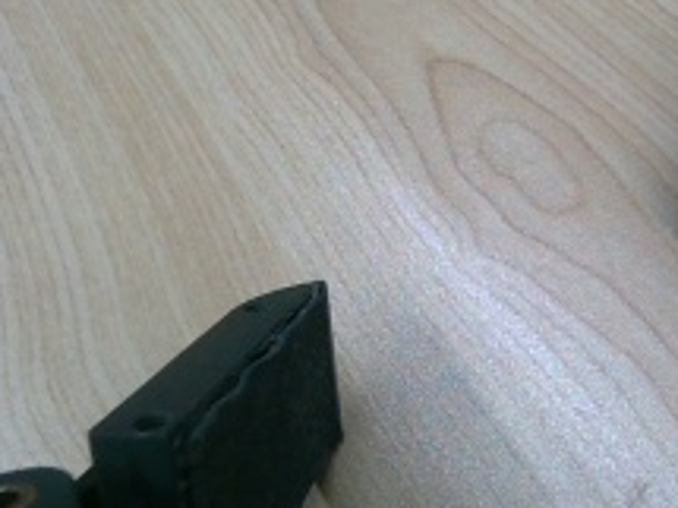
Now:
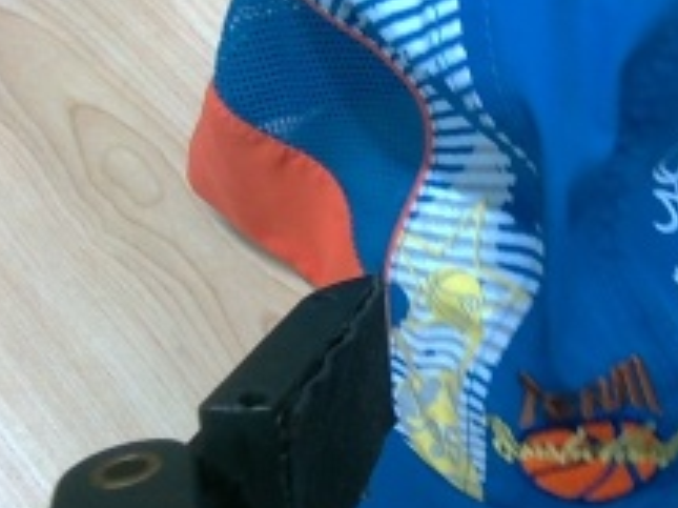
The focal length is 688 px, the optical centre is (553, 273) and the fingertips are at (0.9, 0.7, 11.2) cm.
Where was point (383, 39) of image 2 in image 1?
out of view
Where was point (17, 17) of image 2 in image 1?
out of view
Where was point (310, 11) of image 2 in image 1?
out of view
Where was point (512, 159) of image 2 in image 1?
out of view
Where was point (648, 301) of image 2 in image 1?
out of view
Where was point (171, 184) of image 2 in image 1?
[600, 183]
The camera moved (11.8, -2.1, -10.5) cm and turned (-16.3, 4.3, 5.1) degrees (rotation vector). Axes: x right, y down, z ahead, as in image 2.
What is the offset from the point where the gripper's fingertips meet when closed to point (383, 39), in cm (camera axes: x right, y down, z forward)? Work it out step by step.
Same point in image 1: out of view, so can't triangulate
Depth by eye ~ 12.7 cm
Right of the camera = (x - centre x) * depth / focal length = (383 - 553) * 12.7 / 688 = -3.1 cm
Down from the camera = (y - centre y) * depth / focal length = (39 - 273) * 12.7 / 688 = -4.3 cm
From the fingertips = (right, down, depth) - fingertips = (-3.1, -4.3, 12.7) - (0.9, 0.7, 11.2) = (-4.0, -5.0, 1.5) cm
Would closing now pinch that exact spot? no
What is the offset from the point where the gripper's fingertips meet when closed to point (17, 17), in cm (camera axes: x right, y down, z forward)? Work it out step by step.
Same point in image 1: out of view, so can't triangulate
Depth by eye ~ 22.7 cm
Right of the camera ~ -17.9 cm
Down from the camera ~ -8.6 cm
From the fingertips = (right, down, depth) - fingertips = (-17.9, -8.6, 22.7) - (0.9, 0.7, 11.2) = (-18.8, -9.3, 11.5) cm
Would closing now pinch that exact spot? no
